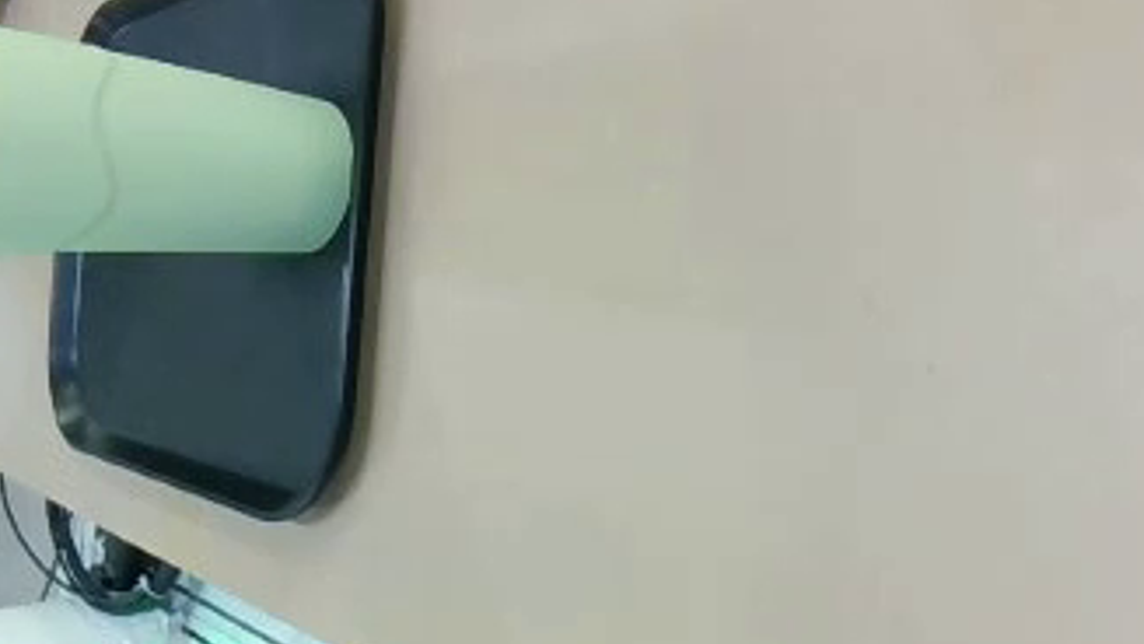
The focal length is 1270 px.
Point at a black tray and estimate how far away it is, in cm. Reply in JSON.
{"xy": [204, 365], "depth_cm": 61.4}
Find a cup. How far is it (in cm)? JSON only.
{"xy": [64, 145], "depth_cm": 42.1}
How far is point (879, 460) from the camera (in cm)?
31.2
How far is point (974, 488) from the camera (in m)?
0.290
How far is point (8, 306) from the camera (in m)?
0.871
